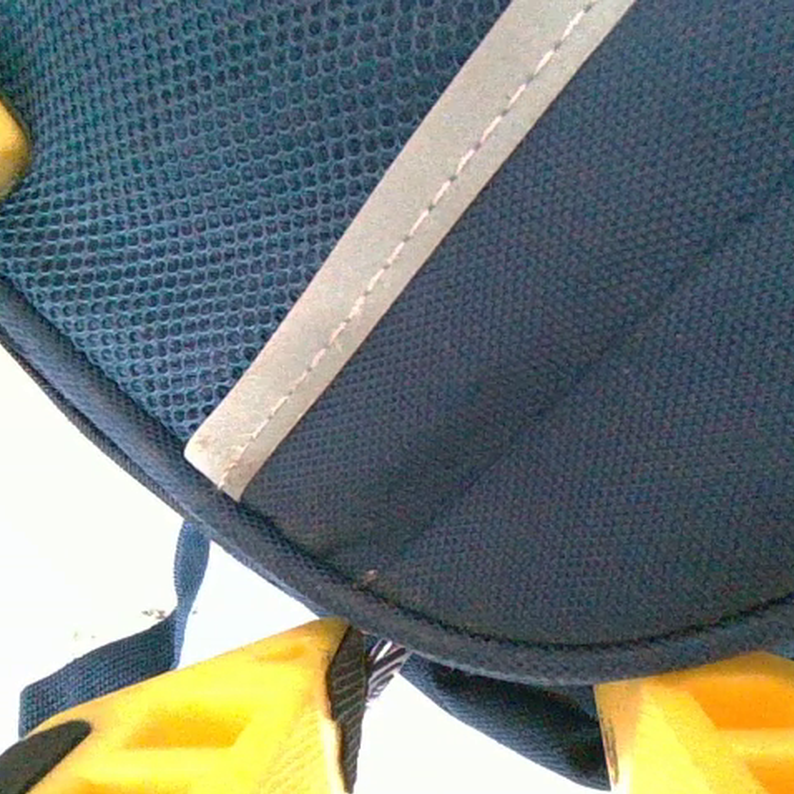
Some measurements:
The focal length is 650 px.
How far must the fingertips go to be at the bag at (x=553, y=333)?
around 5.0 cm
